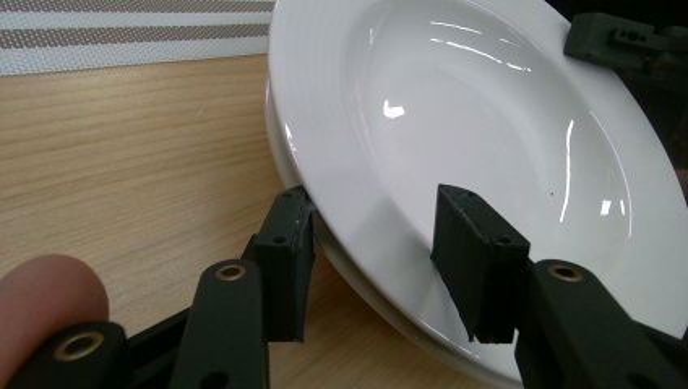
Distance of pixel (315, 17) from the lens in inches? Answer: 5.2
Which of these two is further from the camera: pixel (34, 38), pixel (559, 89)? Answer: pixel (559, 89)
In this photo, does pixel (335, 342) lie less than 8.5 inches from the point the shot was taken from? Answer: yes
Can you measure pixel (335, 342) to pixel (559, 89) in inches? Answer: 6.9
What's the depth to pixel (422, 158) in inches? Answer: 6.3
Which is at less depth: pixel (154, 190) or pixel (421, 266)? Answer: pixel (421, 266)
What's the distance between pixel (34, 38) and pixel (154, 190) in inches? Answer: 3.4
In the actual world, pixel (421, 266) is how far from pixel (422, 158) in inches? Answer: 3.0
